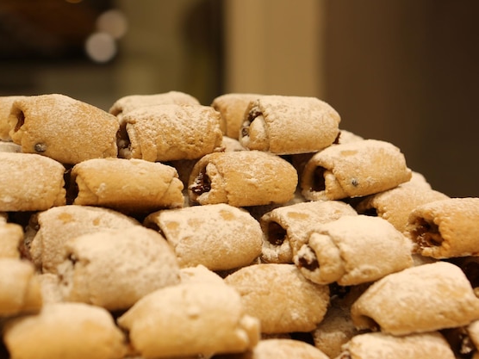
The physical width of the pastry roll at pixel (116, 267) comes out to thirty-eight millimetres.
From one end to the other, the pastry roll at pixel (116, 267) is roughly fifty-five millimetres.
The scene depth at the pastry roll at pixel (116, 267) is four hundred twenty-three millimetres.
